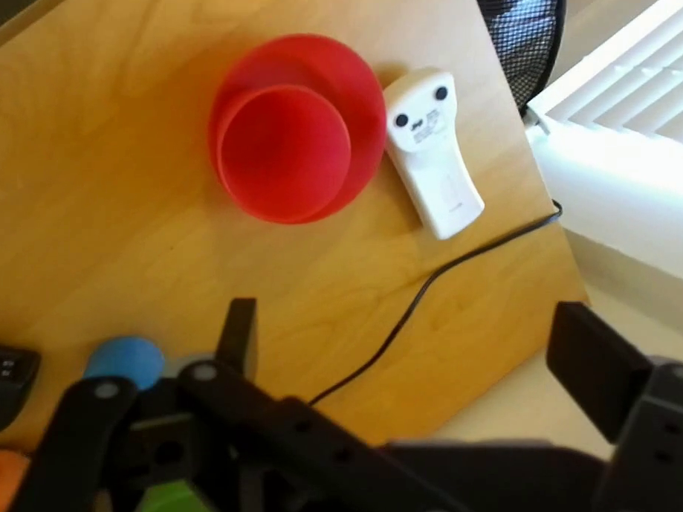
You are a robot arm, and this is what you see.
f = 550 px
Depth of the pink cup near (285, 154) from the viewer?
(A) 330 millimeters
(B) 218 millimeters
A
I want the one farther from the camera, the spot at (430, 146) or the spot at (372, 332).
(A) the spot at (372, 332)
(B) the spot at (430, 146)
A
Check if the spot at (321, 490) is closer to camera than the spot at (380, 27).
(A) No
(B) Yes
B
Depth to the bowl near (366, 114), please.
(A) 218 millimeters
(B) 931 millimeters
(C) 574 millimeters
(D) 354 millimeters
D
Is it more than 210 millimeters from the camera to the spot at (33, 208)?
(A) No
(B) Yes
B
Tell me whether the spot at (408, 268) is closer to the camera than the spot at (522, 96).
(A) No
(B) Yes
B
